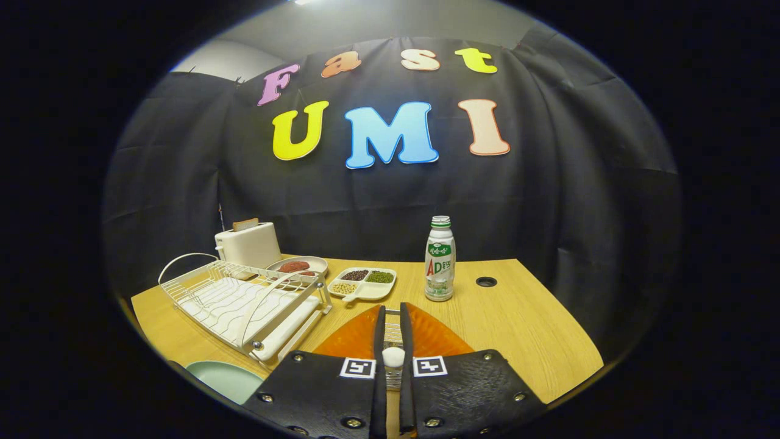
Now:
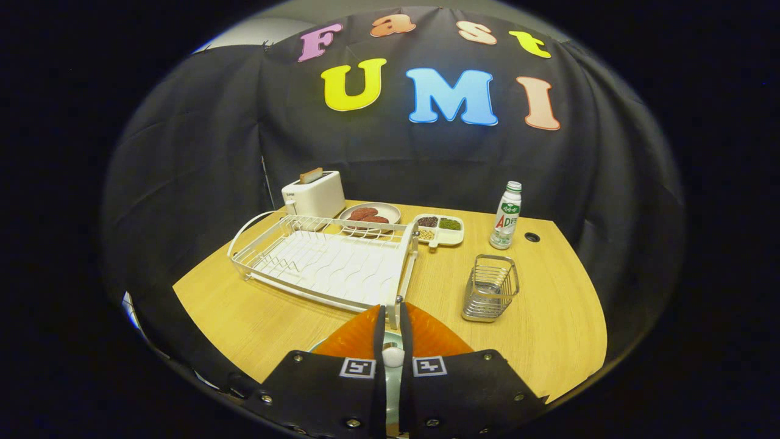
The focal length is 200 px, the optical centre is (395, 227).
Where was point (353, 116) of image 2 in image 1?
[296, 166]
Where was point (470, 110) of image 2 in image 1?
[408, 147]
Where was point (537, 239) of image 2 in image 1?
[494, 283]
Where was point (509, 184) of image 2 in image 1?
[434, 219]
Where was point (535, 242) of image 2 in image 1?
[490, 287]
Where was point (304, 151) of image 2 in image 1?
[254, 202]
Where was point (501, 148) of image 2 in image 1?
[445, 186]
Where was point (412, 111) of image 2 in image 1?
[349, 157]
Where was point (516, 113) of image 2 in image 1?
[459, 143]
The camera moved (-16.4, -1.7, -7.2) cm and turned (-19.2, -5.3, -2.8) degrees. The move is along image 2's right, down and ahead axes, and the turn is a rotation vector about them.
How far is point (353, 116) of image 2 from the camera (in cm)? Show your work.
Same point in image 1: (296, 166)
Lens distortion: too large to triangulate
Depth by eye ≈ 69.8 cm
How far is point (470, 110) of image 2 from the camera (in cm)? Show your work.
Same point in image 1: (408, 147)
Lens distortion: too large to triangulate
Depth by eye ≈ 59.9 cm
